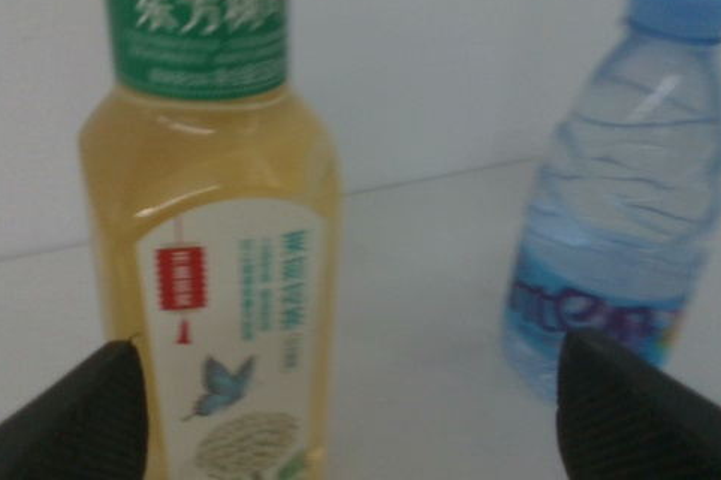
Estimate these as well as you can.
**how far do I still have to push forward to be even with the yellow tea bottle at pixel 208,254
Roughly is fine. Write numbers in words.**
two inches

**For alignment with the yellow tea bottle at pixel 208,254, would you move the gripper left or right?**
left

